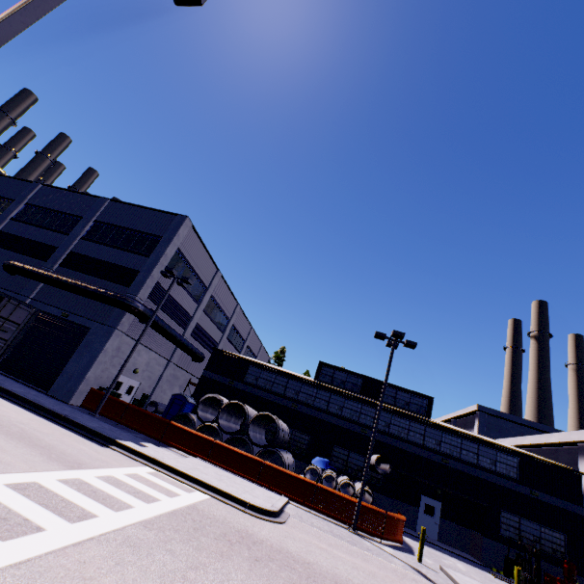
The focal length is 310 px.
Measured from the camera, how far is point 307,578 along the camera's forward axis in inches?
301

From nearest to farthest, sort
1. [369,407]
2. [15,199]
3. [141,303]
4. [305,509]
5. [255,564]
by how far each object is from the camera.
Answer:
[255,564]
[305,509]
[141,303]
[369,407]
[15,199]

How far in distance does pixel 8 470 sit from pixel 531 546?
25.9 metres

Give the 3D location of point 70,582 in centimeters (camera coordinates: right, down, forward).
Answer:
(-311, 409, 433)

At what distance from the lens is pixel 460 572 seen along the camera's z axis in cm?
1502

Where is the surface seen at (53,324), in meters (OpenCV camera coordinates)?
(-16.94, 2.30, 21.83)

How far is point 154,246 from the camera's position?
78.7 ft

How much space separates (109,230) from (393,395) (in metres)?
28.8

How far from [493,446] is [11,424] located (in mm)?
28929

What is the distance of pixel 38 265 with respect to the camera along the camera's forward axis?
950 inches

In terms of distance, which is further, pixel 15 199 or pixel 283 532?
pixel 15 199

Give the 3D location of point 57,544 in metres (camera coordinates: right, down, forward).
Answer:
(-3.85, 4.15, 5.04)

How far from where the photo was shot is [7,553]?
4.39 metres

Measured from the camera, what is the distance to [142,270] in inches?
889

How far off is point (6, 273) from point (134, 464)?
22.1 m

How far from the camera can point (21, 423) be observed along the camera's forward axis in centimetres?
1114

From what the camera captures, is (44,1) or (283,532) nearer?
(44,1)

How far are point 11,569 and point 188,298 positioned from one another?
24802 millimetres

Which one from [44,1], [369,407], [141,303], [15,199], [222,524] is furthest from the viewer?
[15,199]

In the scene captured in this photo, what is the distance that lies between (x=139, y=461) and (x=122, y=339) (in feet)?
37.8

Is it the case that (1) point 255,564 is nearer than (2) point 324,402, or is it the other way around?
(1) point 255,564

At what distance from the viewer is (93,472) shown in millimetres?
9064

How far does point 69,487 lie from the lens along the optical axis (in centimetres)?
742
